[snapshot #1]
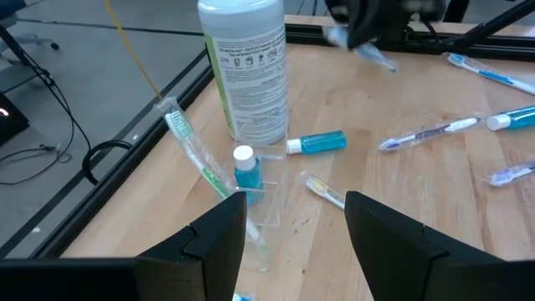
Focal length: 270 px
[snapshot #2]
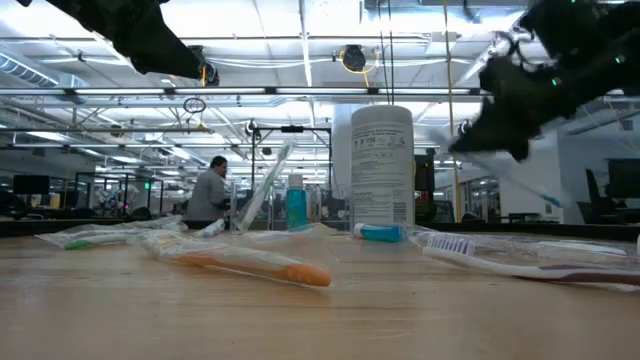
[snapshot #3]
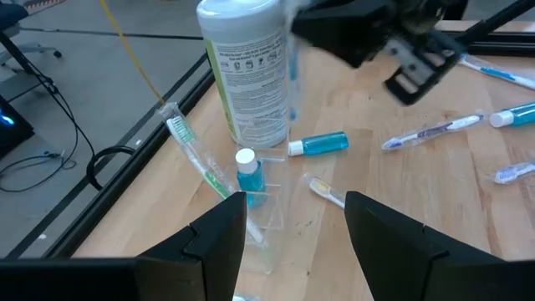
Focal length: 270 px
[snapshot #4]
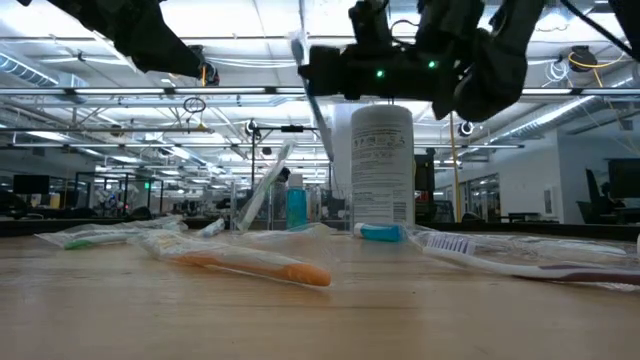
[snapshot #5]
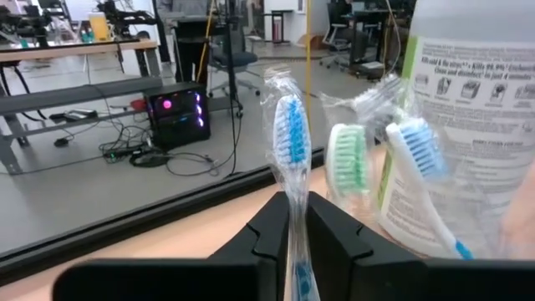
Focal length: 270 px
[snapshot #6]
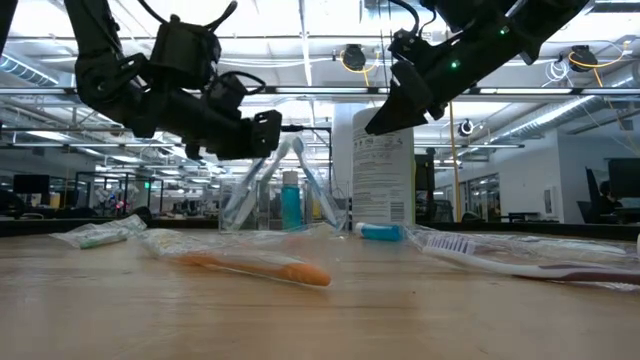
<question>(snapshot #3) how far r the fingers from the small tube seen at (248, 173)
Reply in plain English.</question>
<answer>The small tube seen at (248, 173) sits 7.8 inches from the gripper's fingertips.</answer>
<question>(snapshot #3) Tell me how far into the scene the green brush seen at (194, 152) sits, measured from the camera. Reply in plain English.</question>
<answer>The depth of the green brush seen at (194, 152) is 10.5 inches.</answer>
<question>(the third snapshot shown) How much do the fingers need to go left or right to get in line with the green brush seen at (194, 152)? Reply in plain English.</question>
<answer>Laterally, the green brush seen at (194, 152) lies away from the gripper tips by 3.4 inches left.</answer>
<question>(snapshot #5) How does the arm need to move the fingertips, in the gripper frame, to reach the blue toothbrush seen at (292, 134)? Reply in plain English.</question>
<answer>Using the gripper's own axes, the move from the fingertips to the blue toothbrush seen at (292, 134) is 0.1 inches left, 1.0 inches up and 0.2 inches forward.</answer>
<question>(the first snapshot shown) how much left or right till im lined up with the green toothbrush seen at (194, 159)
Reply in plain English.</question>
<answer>Compared with the fingertips, the green toothbrush seen at (194, 159) sits off to the side by 3.4 inches left.</answer>
